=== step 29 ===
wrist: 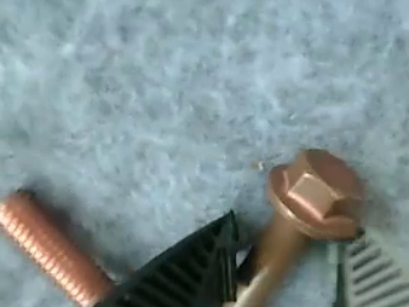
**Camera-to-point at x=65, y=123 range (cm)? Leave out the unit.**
11.2

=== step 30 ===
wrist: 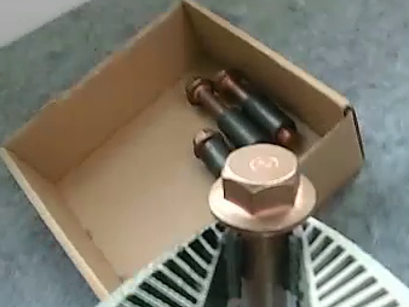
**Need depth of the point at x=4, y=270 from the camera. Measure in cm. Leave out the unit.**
34.9

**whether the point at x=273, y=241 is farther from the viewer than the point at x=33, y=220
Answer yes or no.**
no

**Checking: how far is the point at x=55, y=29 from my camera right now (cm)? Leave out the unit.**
47.2

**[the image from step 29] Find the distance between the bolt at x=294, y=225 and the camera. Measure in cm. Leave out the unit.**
10.6

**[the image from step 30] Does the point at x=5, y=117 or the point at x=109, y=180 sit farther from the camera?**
point at x=5, y=117

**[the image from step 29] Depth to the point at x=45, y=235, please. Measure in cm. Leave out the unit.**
11.7

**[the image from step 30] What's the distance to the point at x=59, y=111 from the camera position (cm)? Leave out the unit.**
34.9

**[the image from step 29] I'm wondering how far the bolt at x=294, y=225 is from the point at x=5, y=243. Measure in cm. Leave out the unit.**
6.3

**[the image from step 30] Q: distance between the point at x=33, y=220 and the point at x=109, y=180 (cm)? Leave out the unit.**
5.5

